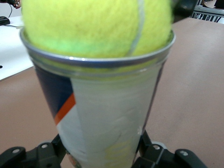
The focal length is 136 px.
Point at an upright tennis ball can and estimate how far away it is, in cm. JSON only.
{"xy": [112, 115], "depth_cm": 7.7}
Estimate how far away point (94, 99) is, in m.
0.069
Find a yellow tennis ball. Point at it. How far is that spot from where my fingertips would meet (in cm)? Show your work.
Where the fingertips would meet: at (104, 136), depth ≈ 16.4 cm
Yellow tennis ball: at (94, 26), depth ≈ 5.4 cm
Forward = object depth - fingertip depth = 5.4 - 16.4 = -11.0 cm
Right of the fingertips ≈ 0.3 cm
Down from the fingertips ≈ -8.6 cm
Total distance = √(forward² + right² + down²) = √((-11.0)² + 0.3² + (-8.6)²) = 14.0 cm
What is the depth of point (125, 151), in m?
0.102
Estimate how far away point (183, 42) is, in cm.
63.1
